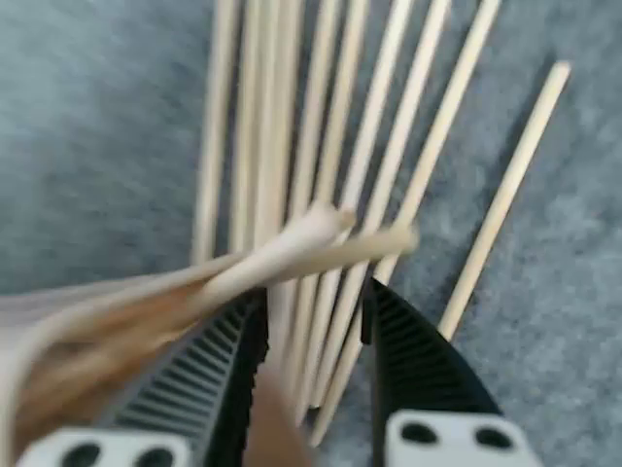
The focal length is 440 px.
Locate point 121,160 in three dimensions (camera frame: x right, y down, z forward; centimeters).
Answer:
(-5.5, -2.1, 13.3)

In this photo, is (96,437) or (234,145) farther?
(234,145)

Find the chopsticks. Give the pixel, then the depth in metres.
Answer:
(439, 132), 0.124 metres

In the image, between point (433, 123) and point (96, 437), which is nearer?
point (96, 437)

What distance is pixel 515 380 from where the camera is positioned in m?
0.15

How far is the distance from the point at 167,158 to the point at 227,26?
41 mm

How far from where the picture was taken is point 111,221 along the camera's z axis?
141mm

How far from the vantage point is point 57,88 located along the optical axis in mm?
127

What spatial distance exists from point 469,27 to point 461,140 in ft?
0.10

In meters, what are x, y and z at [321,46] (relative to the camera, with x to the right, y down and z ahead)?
(0.005, -0.049, 0.119)

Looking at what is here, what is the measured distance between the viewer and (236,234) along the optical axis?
0.14 metres

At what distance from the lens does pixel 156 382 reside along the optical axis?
0.09m

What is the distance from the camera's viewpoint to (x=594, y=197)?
129 mm

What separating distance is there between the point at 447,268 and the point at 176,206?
3.42 inches

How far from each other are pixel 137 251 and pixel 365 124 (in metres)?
0.08

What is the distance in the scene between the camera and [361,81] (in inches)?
4.79

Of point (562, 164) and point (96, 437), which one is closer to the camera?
point (96, 437)

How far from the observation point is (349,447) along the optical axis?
0.17 meters
